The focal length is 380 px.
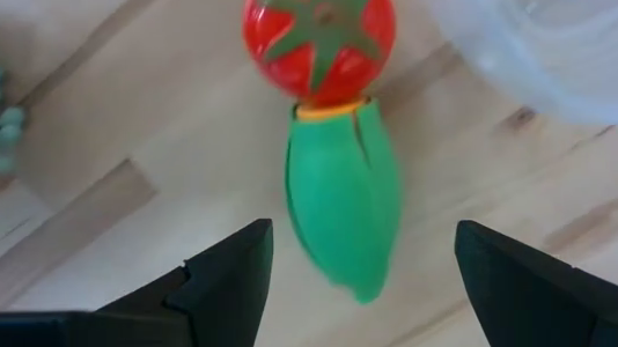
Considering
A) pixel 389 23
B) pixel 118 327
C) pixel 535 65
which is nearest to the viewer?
pixel 118 327

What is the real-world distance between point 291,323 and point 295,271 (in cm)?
3.2

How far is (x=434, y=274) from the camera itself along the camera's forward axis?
190 millimetres

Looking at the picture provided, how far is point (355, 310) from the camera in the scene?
0.20m

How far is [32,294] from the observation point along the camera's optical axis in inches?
8.26

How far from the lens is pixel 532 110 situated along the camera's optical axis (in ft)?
0.54

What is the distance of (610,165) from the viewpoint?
16.8cm

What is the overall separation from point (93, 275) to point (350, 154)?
15.8 centimetres

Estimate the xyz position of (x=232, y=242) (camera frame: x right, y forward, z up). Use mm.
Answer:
(-18, 90, -16)

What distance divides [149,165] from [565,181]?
200 millimetres

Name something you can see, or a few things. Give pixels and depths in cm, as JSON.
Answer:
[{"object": "red tomato", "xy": [321, 22], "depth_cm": 11.6}]

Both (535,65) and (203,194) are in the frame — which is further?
(203,194)

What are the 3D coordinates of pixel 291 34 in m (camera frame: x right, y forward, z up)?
(-0.006, 0.119, 0.044)

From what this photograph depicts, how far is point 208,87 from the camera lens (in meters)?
0.17

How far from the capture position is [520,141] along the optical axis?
0.550ft

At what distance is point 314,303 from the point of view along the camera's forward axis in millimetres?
200

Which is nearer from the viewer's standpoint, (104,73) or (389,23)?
(389,23)

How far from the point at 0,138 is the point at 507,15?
8.64 inches
